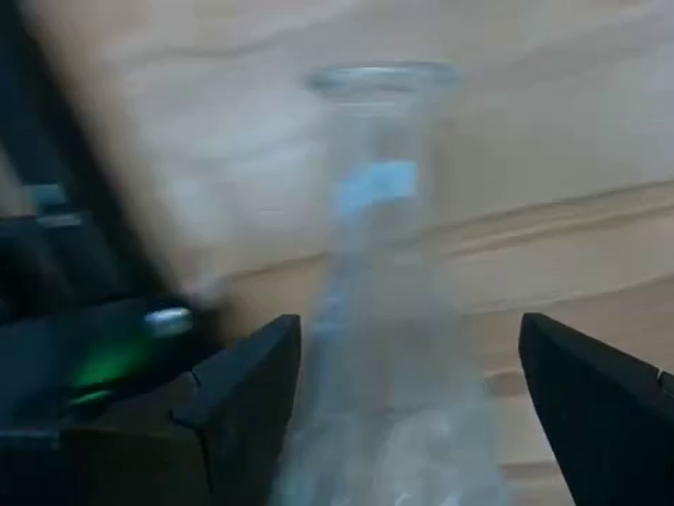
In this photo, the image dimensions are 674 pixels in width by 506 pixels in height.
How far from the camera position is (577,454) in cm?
7.8

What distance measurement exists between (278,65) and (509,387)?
0.130 metres

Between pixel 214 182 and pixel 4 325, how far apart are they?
0.313ft

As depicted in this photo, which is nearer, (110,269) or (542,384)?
(542,384)

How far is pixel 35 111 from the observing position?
0.488ft

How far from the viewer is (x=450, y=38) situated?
0.116 meters

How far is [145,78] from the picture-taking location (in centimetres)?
14.3

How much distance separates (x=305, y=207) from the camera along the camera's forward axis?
148 mm

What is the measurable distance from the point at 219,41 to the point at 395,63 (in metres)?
0.051

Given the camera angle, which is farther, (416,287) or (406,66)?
(416,287)

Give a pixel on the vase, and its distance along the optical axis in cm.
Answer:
(385, 283), 15.2 cm

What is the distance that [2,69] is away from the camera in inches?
5.74

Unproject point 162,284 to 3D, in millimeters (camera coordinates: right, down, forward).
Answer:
(-63, 11, 170)

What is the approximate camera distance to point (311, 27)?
0.124 m

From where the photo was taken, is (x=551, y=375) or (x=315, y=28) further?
(x=315, y=28)

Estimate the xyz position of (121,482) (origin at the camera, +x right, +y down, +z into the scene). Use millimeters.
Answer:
(-20, 21, 43)

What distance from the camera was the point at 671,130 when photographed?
0.361ft

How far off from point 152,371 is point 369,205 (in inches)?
3.66
